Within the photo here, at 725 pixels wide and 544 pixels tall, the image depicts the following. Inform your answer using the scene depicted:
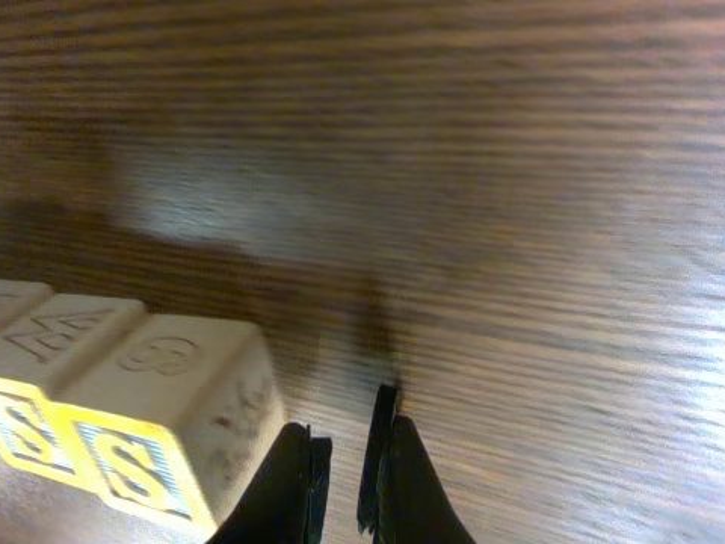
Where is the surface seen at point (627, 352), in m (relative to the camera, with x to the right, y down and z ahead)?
(0.041, 0.013, 0.080)

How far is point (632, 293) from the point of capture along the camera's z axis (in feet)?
0.247

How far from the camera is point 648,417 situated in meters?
0.084

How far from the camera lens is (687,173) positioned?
6.5cm

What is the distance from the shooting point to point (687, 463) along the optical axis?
0.086m

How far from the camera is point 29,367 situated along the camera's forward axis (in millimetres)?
91

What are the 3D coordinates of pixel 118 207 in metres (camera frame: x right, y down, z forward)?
(-0.052, -0.014, 0.099)

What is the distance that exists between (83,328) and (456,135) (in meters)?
0.086

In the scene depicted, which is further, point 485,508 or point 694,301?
point 485,508

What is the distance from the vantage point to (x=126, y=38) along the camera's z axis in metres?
0.080

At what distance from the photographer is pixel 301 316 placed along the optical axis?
9.8 centimetres

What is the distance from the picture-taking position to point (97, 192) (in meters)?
0.099

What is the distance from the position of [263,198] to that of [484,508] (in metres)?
0.080

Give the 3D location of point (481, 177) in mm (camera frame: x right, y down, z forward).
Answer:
(17, -14, 73)

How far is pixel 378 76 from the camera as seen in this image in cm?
7.1

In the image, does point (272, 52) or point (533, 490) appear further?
point (533, 490)

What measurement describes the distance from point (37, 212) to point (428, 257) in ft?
0.300

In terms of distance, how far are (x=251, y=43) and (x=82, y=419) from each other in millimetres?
72

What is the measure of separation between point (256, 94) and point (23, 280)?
92 millimetres
